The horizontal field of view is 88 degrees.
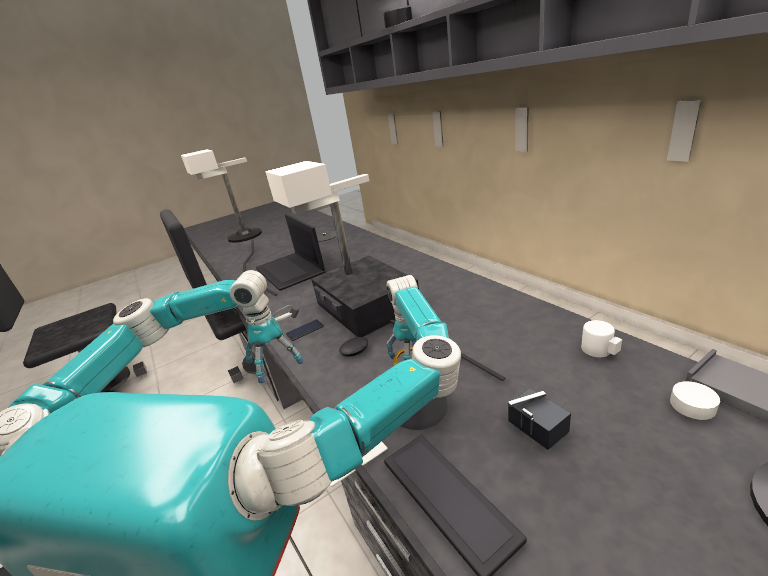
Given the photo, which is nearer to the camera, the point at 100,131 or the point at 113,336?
the point at 113,336

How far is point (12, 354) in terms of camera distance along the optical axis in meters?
3.54

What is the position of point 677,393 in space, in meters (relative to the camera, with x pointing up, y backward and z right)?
(-0.281, -1.052, 0.782)

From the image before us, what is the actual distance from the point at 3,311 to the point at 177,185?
3.20m

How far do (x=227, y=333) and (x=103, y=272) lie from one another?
3.70 metres

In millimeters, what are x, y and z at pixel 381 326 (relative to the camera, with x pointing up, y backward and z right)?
(-159, -1630, -10)

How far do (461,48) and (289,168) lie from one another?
1628 mm

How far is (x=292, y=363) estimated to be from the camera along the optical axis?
59.47 inches

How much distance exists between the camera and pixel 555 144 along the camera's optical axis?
260.6cm

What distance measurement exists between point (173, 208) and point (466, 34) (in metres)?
4.22

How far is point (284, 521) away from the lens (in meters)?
0.69

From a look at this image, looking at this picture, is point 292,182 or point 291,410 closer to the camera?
point 292,182

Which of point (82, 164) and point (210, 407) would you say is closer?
point (210, 407)

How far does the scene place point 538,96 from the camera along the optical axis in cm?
257.9

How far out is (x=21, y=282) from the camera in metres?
4.50

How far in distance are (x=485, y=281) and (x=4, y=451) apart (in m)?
1.65

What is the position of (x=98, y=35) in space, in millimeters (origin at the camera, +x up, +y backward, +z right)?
(2687, -4200, -3039)

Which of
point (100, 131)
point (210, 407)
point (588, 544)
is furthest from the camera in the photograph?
point (100, 131)

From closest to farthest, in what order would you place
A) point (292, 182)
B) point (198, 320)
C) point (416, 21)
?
point (292, 182) → point (416, 21) → point (198, 320)

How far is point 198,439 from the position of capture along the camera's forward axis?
22.83 inches

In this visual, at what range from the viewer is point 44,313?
13.956ft

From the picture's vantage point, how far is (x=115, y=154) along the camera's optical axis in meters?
4.60

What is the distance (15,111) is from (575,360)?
5577 mm
